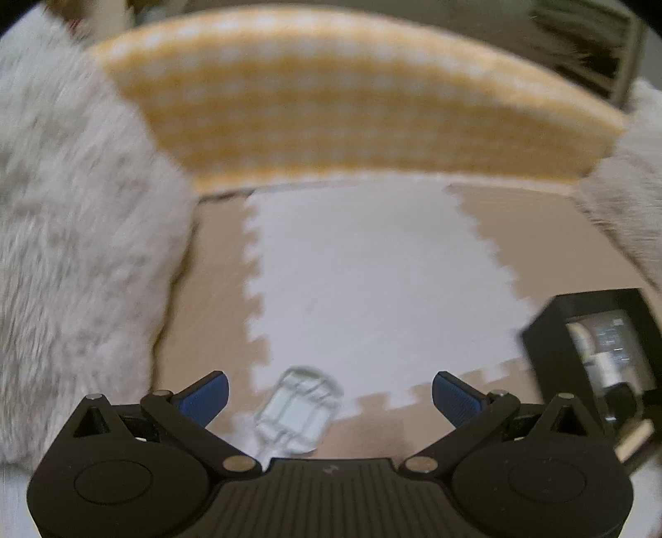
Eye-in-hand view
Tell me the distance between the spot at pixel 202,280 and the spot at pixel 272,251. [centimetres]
approx. 7.9 cm

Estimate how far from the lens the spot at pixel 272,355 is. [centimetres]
approx. 24.8 cm

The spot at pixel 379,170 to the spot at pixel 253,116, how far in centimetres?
approx. 18.9 cm

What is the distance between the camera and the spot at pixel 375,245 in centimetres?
approx. 32.9 cm

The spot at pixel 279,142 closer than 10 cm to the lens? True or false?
false

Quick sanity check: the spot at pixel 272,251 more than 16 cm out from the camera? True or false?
true

